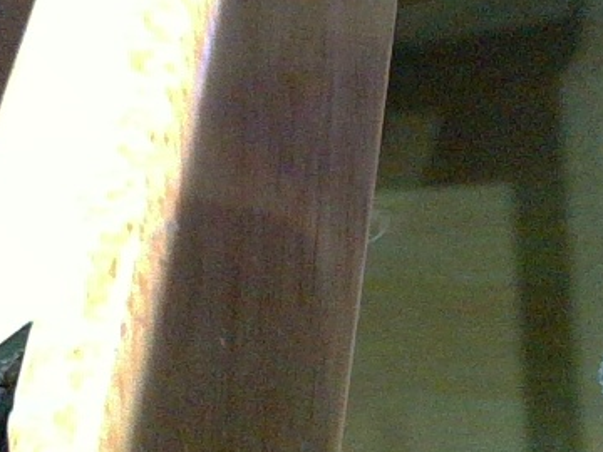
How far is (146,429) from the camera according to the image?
0.068 meters

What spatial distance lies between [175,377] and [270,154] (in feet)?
0.092

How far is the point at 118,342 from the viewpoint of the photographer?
0.067 meters

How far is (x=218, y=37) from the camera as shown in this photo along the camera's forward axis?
7.2cm

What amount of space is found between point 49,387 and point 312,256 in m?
0.036

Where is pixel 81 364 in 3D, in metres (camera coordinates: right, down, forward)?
(-0.023, 0.014, 0.069)

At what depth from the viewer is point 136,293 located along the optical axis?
6.7 cm

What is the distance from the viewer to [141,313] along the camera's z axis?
0.219 ft

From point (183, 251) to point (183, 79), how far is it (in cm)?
1.8

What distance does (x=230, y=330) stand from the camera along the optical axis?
7.6cm

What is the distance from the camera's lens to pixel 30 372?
0.073m

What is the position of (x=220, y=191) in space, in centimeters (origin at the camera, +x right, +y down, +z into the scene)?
(-0.9, -0.4, 7.3)

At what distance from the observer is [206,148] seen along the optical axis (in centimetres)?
7.1

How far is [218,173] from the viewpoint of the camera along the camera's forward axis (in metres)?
0.073

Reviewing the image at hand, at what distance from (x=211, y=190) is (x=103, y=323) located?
18mm

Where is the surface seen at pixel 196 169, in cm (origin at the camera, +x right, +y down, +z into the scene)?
(-1.1, -0.6, 7.0)
